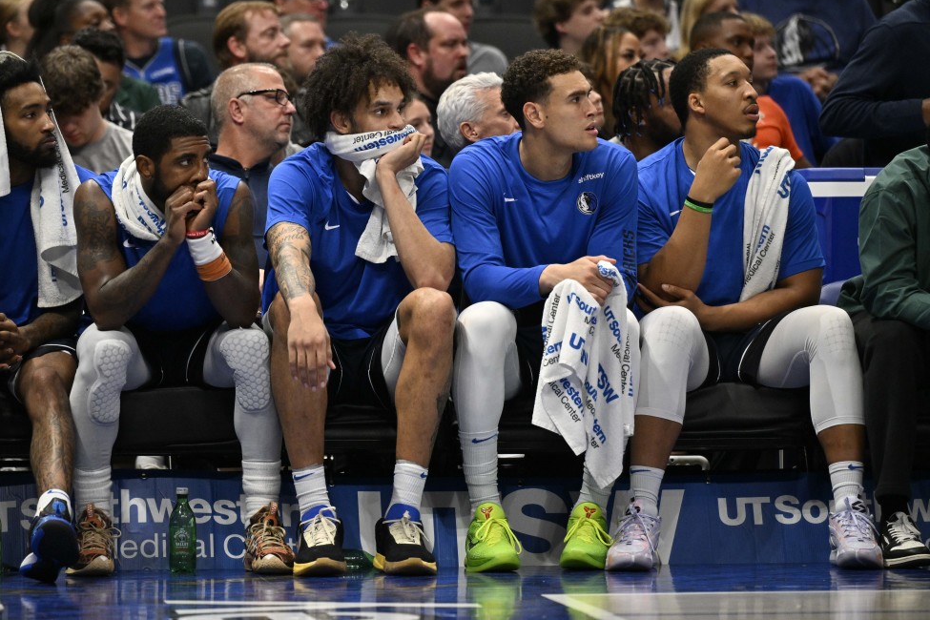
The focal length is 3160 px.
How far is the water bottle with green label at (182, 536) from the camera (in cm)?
995.3
